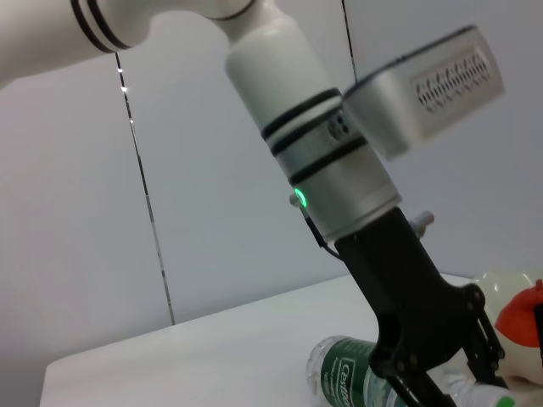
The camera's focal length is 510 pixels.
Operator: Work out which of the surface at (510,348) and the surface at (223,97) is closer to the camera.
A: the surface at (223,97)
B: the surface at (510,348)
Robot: B
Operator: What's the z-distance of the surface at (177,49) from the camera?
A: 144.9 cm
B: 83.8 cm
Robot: B
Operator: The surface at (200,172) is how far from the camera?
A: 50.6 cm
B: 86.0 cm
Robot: B
